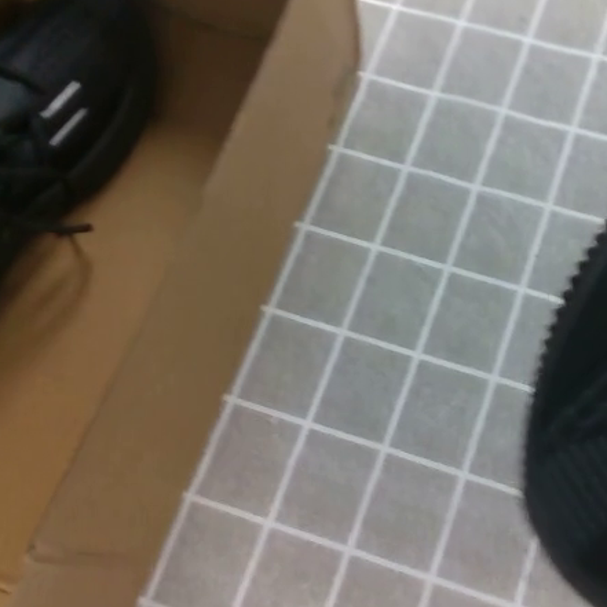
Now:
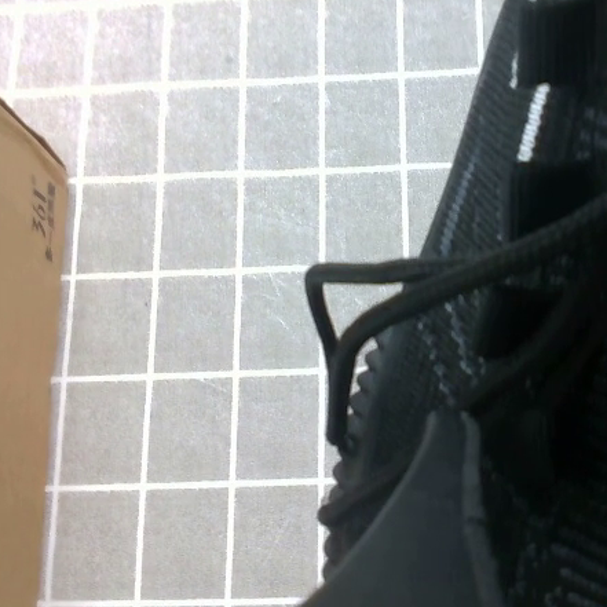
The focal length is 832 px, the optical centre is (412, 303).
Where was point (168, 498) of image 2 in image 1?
[360, 348]
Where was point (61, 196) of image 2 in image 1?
[352, 80]
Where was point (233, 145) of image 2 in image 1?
[502, 86]
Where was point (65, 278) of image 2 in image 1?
[330, 147]
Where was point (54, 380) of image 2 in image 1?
[297, 224]
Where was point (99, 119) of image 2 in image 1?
[398, 32]
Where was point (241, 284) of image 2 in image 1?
[475, 198]
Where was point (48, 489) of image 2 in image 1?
[265, 308]
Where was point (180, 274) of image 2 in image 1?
[428, 174]
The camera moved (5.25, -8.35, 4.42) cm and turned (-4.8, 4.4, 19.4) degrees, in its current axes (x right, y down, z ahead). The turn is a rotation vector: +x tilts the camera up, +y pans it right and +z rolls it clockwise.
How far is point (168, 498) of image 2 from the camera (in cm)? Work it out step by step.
In image 1: (360, 348)
Lens distortion: small
Corrected for the turn = (360, 348) rotated by (4.8, -4.4, -19.4) degrees = (303, 305)
Parallax in y = 305 - 498 = -193 px
Pixels from centre = 305 - 303 = 2 px
Depth = (focal length × move down - pixels from centre × move ahead) / parallax = (832 × (-8.35) - 2 × 4.42) / (-193) = (-6947.2 - 8.84) / (-193) = -6956.04 / (-193) = 36.0 cm
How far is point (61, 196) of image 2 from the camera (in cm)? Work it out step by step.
In image 1: (352, 80)
Lens distortion: small
Corrected for the turn = (352, 80) rotated by (4.8, -4.4, -19.4) degrees = (200, 47)
Parallax in y = 47 - 196 = -149 px
Pixels from centre = 47 - 303 = -256 px
Depth = (focal length × move down - pixels from centre × move ahead) / parallax = (832 × (-8.35) - (-256) × 4.42) / (-149) = (-6947.2 - (-1131.52)) / (-149) = -5815.68 / (-149) = 39.0 cm
